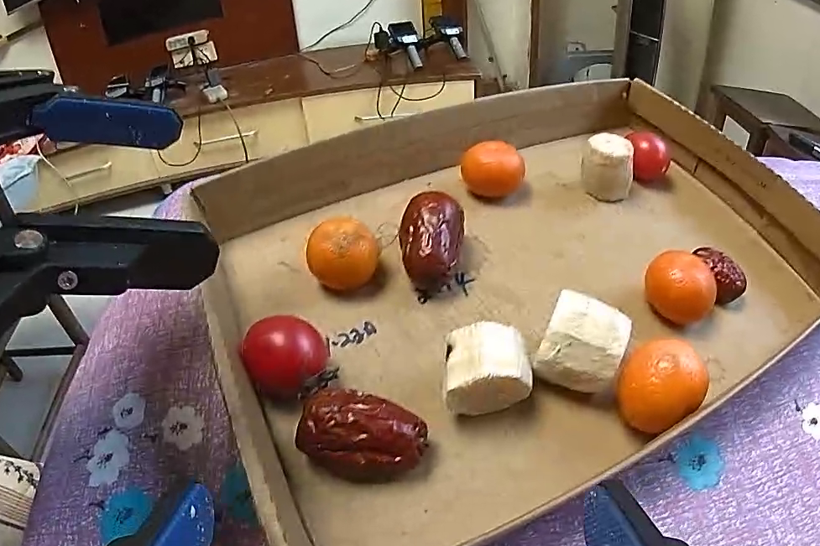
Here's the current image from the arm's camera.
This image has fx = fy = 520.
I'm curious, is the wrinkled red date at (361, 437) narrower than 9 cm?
Yes.
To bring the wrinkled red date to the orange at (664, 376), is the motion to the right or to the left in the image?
Right.
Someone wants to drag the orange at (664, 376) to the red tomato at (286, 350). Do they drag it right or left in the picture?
Left.
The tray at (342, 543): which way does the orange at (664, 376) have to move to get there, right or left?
Left.
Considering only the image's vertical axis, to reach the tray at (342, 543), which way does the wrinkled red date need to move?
Down.
